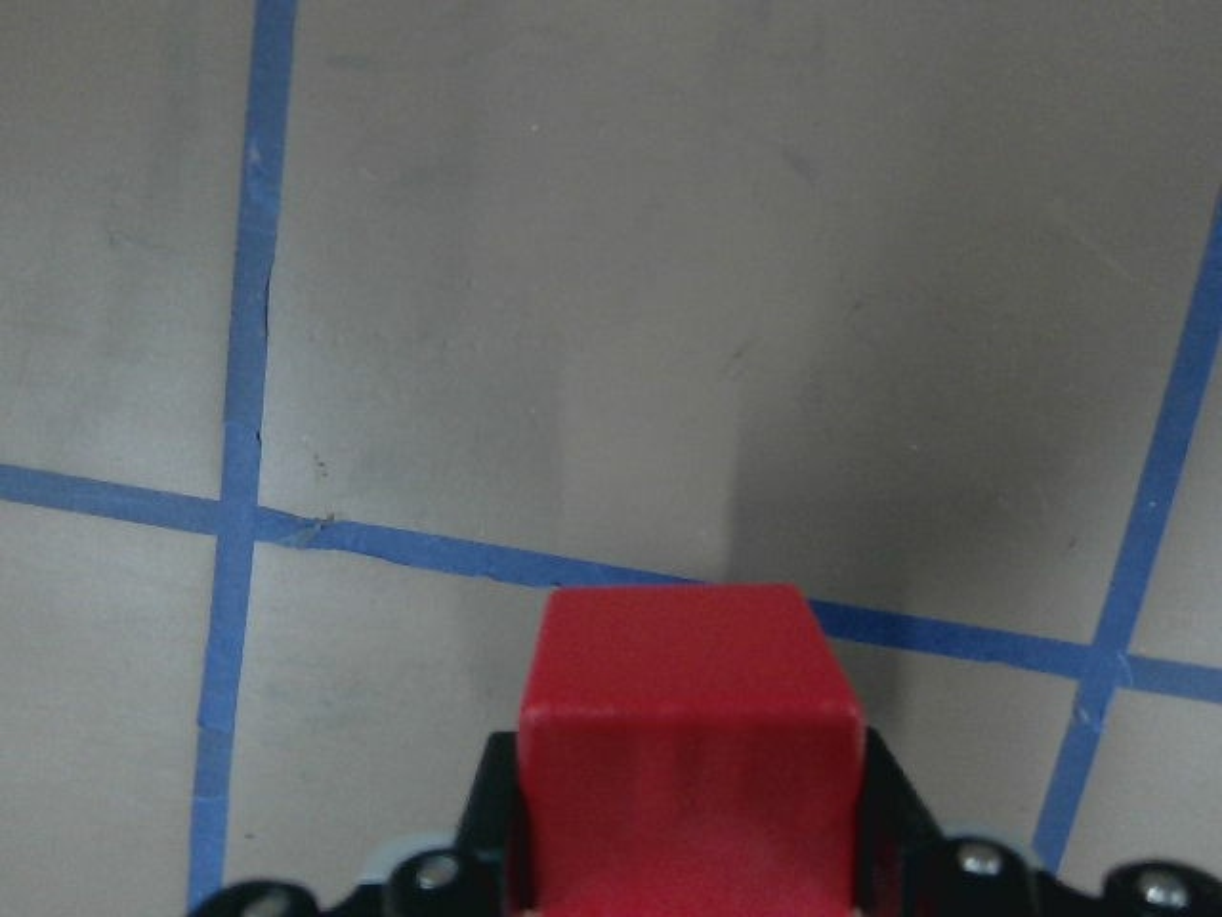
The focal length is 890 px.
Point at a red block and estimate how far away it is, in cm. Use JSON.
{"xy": [694, 730], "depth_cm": 12.9}
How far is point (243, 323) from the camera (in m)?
0.226
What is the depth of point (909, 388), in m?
0.226
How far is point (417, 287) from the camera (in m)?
0.223
